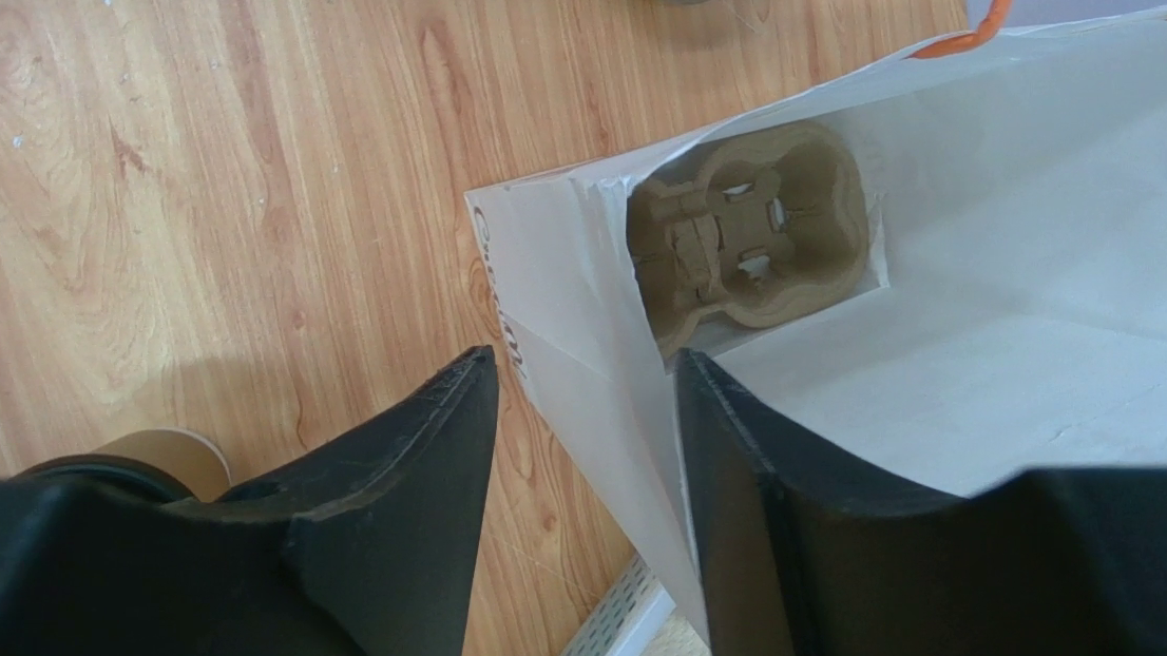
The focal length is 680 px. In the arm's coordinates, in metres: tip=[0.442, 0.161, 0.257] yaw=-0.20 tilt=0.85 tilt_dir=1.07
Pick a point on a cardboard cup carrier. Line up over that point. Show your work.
Cardboard cup carrier: pixel (748, 236)
Spot straight below the gripper: (453, 289)
Gap right in the picture: about 0.172 m
Gap up in the picture: about 0.028 m
Picture right, in the arm's axes = (cos(yaw), sin(yaw)) = (cos(-0.20), sin(-0.20)) = (0.980, -0.199)
Picture up, in the arm's axes = (-sin(yaw), cos(yaw)) = (0.199, 0.980)
Move = gap right * picture right + gap up * picture up = 0.172 * (0.980, -0.199) + 0.028 * (0.199, 0.980) = (0.174, -0.007) m
Target = tip + move = (0.442, 0.161) + (0.174, -0.007) = (0.616, 0.154) m
Length of the move = sqrt(0.174^2 + (-0.007)^2) = 0.174 m
Lined up already (within 0.02 m)? 0.174 >= 0.02, so no
